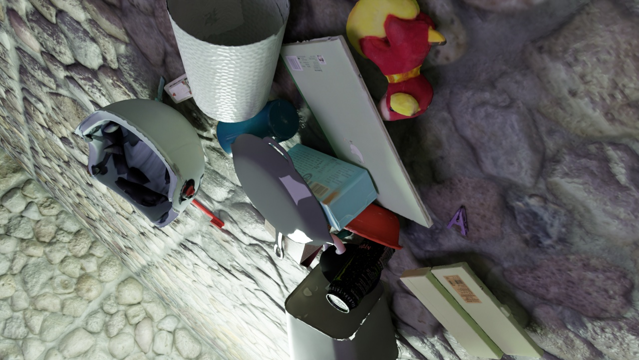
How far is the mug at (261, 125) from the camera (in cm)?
69.1
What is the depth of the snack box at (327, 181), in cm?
65.5
